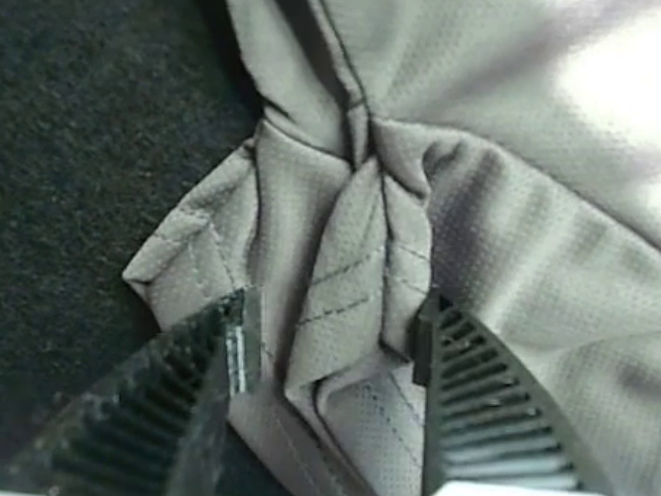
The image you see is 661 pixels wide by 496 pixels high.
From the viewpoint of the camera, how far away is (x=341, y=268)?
0.128 metres

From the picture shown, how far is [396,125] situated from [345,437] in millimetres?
66

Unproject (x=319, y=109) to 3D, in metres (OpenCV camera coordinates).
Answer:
(-0.002, -0.026, 0.124)

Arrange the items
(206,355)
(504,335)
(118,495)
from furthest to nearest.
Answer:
(504,335)
(206,355)
(118,495)

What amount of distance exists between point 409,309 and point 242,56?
2.27 inches

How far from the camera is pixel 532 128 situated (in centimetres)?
12.4

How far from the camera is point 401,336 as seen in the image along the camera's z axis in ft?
0.430

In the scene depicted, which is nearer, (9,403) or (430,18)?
(430,18)

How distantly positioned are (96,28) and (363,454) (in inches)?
4.01

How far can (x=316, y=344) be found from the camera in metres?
0.130

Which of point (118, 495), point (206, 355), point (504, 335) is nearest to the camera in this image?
point (118, 495)

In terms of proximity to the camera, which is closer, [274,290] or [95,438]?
[95,438]

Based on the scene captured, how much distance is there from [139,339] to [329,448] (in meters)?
0.048

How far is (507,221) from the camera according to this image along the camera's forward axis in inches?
5.08

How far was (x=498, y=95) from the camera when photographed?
0.401 feet

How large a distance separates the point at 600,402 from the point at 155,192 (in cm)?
10.3

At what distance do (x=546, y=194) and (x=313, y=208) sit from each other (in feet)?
0.145

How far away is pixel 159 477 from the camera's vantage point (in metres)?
0.086

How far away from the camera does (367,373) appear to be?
0.448ft

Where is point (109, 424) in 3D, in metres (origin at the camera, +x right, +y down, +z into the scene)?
(-0.031, 0.025, 0.093)

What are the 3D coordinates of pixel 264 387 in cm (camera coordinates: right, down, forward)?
(-1.4, 3.0, 14.2)

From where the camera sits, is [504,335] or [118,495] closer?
[118,495]

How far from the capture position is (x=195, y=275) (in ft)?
0.428
